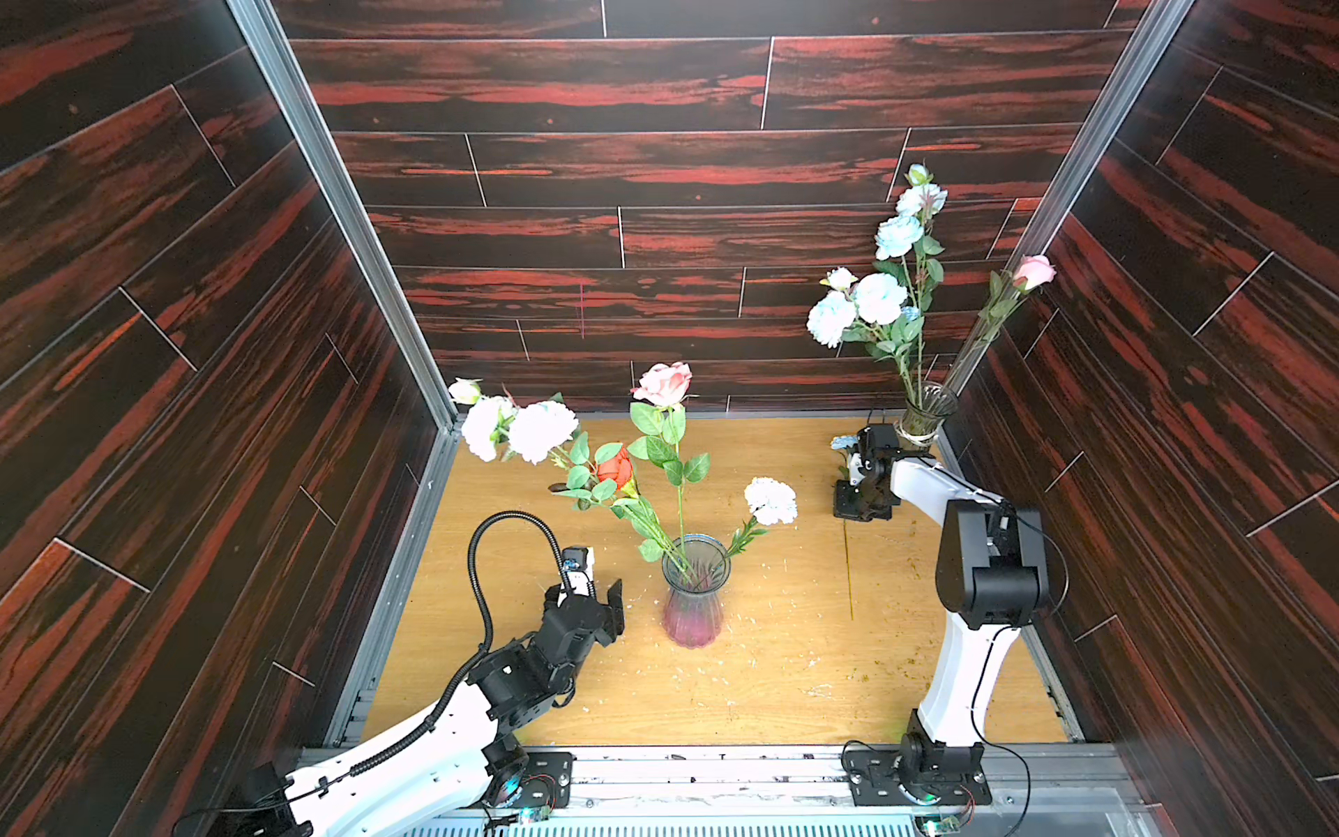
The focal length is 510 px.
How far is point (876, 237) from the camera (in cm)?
85.5
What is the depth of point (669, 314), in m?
1.025
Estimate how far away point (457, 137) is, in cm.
78.7
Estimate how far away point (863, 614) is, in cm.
92.0
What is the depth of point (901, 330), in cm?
80.4
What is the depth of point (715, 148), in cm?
79.4
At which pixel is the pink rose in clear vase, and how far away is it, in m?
(1029, 271), 0.864 m
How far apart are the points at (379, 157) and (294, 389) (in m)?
0.393
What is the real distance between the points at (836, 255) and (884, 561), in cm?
57.7
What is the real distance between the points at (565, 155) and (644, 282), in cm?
24.8
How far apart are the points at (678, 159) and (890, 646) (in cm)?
87.0
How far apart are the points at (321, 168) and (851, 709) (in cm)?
119.7
